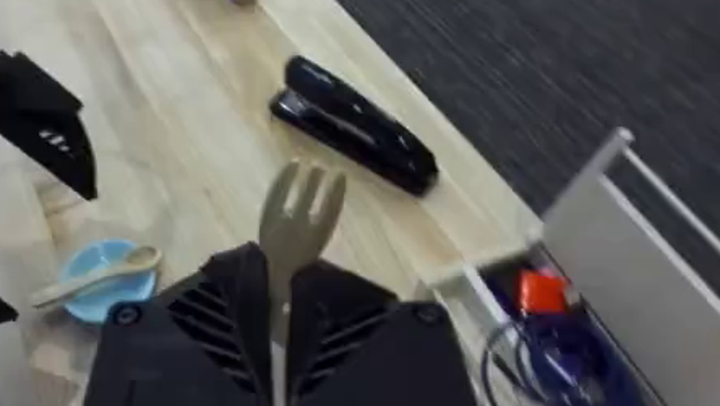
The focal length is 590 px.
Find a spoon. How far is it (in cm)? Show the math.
Position in the image: (141, 260)
Endpoints: (30, 303), (160, 252)
Span in the image = sqrt((160 - 30)**2 + (303 - 252)**2) = 140 px
True span ~ 11.0 cm
Distance = focal length * true span / span in the image = 590 * 11.0 / 140 = 46.4 cm
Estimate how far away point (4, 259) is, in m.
0.521
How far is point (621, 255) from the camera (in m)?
0.406
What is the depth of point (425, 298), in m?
0.469
